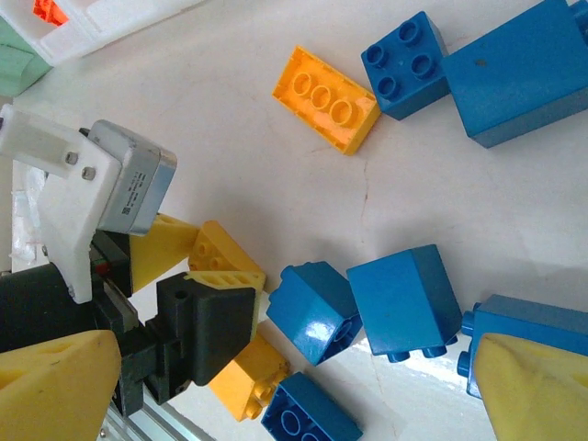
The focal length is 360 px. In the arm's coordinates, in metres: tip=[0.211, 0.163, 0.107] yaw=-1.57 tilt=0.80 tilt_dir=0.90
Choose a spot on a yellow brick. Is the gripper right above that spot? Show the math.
Yellow brick: pixel (245, 385)
Going straight down, the gripper lands at: (398, 304)
Offset right in the picture ≈ -0.090 m
Offset up in the picture ≈ -0.061 m
Picture right, in the arm's axes = (cos(yaw), sin(yaw)) = (cos(-1.57), sin(-1.57)) = (0.001, -1.000)
Picture up, in the arm's axes = (-sin(yaw), cos(yaw)) = (1.000, 0.001)
Move = offset right · picture right + offset up · picture up = -0.090 · (0.001, -1.000) + (-0.061) · (1.000, 0.001) = (-0.061, 0.090) m
Target = tip + move = (0.211, 0.163) + (-0.061, 0.090) = (0.150, 0.253) m
Length of the move = √((-0.061)² + 0.090²) = 0.109 m
Lined up (within 0.02 m)? 0.109 ≥ 0.02, so no
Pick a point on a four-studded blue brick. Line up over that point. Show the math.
Four-studded blue brick: pixel (402, 63)
Going straight down, the gripper lands at: (398, 304)
Offset right in the picture ≈ -0.003 m
Offset up in the picture ≈ 0.100 m
Picture right, in the arm's axes = (cos(yaw), sin(yaw)) = (cos(-1.57), sin(-1.57)) = (0.001, -1.000)
Picture up, in the arm's axes = (-sin(yaw), cos(yaw)) = (1.000, 0.001)
Move = offset right · picture right + offset up · picture up = -0.003 · (0.001, -1.000) + 0.100 · (1.000, 0.001) = (0.100, 0.003) m
Target = tip + move = (0.211, 0.163) + (0.100, 0.003) = (0.311, 0.166) m
Length of the move = √(0.100² + 0.003²) = 0.100 m
Lined up before the move (within 0.02 m)? 0.100 ≥ 0.02, so no
